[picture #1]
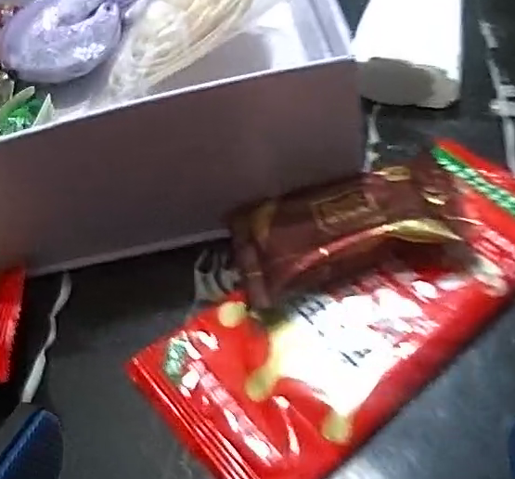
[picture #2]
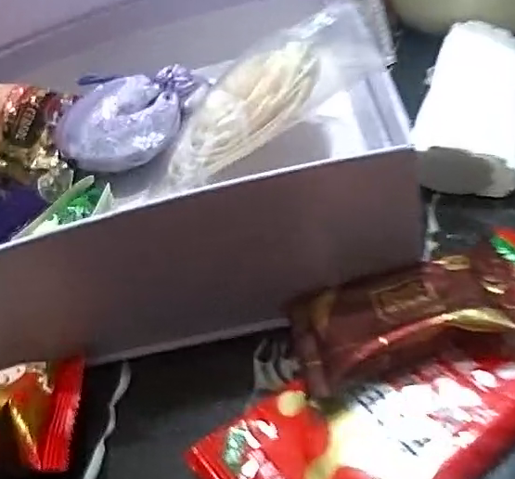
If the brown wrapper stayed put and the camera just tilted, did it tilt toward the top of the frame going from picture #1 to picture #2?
yes
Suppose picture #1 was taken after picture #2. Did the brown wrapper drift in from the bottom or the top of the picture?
the bottom
